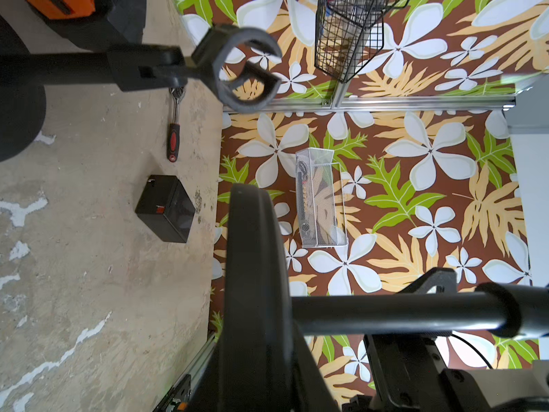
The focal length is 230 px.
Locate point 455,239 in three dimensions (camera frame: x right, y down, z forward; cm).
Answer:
(55.1, 9.6, 73.3)

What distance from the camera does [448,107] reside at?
0.80 metres

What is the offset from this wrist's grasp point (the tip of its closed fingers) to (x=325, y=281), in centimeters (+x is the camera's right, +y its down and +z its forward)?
(16.5, 17.4, 64.8)

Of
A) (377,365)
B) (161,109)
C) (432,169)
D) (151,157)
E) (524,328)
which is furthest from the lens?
(432,169)

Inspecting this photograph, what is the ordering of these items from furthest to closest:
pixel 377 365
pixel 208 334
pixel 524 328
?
pixel 208 334, pixel 377 365, pixel 524 328

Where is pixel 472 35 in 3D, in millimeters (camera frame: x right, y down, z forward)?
(450, -365, 543)

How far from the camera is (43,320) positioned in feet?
0.69

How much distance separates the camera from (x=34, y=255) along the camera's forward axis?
0.20 metres

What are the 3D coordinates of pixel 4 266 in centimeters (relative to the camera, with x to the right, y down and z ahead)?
(-22.0, 4.6, 17.7)

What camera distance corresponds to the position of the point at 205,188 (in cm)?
62.4

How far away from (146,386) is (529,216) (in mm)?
1073

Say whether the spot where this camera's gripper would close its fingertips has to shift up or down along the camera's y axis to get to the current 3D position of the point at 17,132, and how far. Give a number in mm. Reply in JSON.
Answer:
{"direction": "up", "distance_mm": 102}

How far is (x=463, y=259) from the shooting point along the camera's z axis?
0.72 m

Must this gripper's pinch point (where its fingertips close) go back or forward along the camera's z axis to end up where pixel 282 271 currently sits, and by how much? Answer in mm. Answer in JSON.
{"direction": "back", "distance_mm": 29}

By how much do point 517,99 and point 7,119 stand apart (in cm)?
118.2

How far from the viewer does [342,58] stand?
611 mm

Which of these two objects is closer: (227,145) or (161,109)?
(161,109)

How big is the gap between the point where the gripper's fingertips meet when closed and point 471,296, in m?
0.11

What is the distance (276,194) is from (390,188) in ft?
1.23

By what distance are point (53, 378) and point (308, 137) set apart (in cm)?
79.5

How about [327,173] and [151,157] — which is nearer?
[151,157]

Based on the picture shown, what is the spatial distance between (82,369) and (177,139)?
33.9 cm

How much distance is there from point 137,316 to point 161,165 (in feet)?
0.77

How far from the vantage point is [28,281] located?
0.20 metres

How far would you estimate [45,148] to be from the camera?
20.4 cm

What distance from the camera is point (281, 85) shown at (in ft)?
2.44

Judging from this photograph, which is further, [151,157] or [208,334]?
[208,334]
